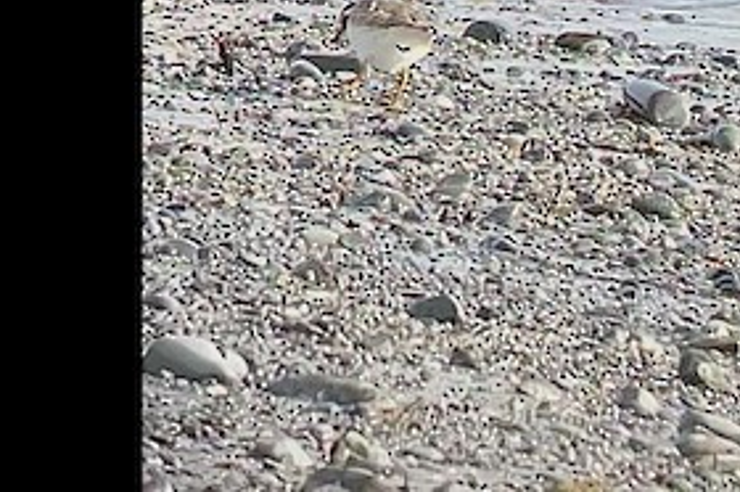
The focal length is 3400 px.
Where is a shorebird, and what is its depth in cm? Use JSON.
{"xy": [387, 38], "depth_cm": 396.7}
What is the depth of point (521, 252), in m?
3.498
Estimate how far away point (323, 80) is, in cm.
407.2
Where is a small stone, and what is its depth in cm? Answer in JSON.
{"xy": [194, 361], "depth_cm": 303.9}
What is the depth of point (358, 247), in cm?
346.3
